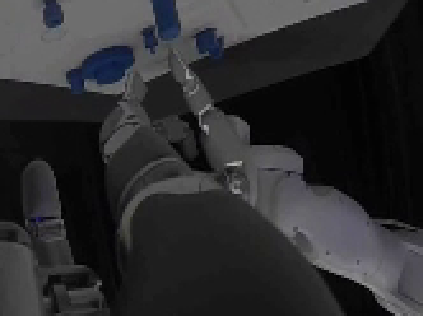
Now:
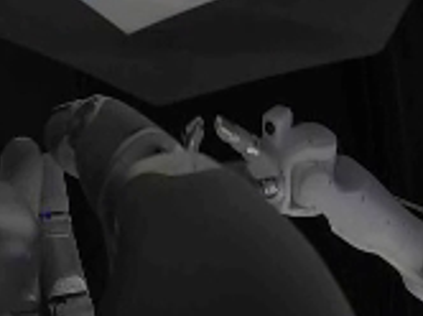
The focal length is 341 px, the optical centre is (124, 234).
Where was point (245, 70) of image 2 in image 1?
[234, 89]
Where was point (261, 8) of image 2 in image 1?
[243, 54]
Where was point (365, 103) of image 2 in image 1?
[359, 82]
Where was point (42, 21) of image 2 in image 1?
[34, 105]
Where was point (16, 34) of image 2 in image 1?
[12, 117]
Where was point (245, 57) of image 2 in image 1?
[233, 82]
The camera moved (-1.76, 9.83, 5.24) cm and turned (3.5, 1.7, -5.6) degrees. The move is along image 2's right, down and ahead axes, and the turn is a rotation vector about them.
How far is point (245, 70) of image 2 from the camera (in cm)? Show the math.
Match in image 1: (234, 89)
Lens distortion: too large to triangulate
Depth ≈ 69.7 cm
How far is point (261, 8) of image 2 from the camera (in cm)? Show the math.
Match in image 1: (243, 54)
Lens distortion: too large to triangulate
Depth ≈ 45.1 cm
